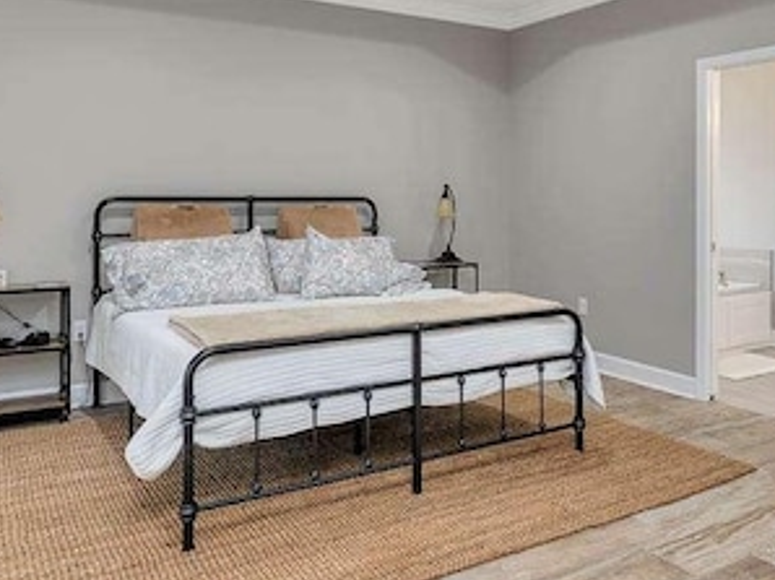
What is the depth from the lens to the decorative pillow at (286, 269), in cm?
458.6
